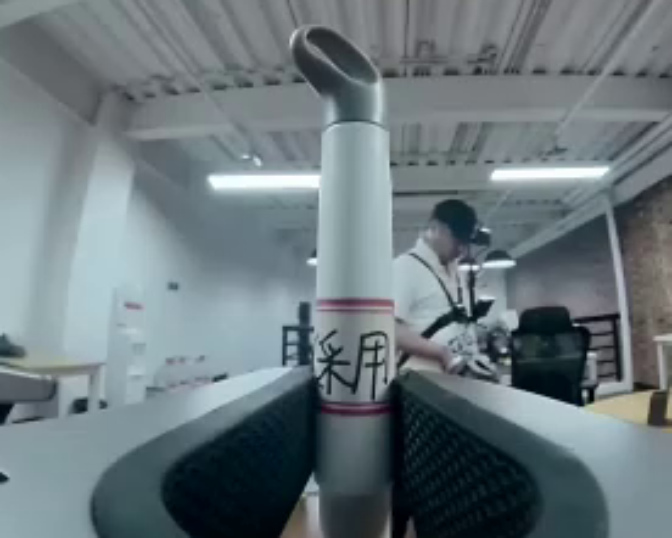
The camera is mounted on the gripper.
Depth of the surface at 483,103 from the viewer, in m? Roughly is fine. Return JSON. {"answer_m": 2.90}
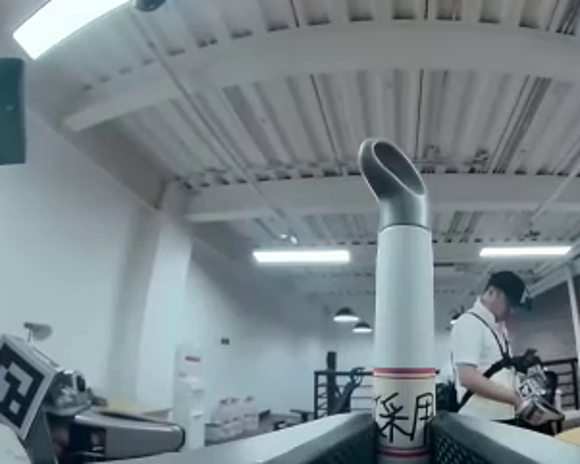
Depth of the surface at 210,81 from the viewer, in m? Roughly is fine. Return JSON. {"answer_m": 2.15}
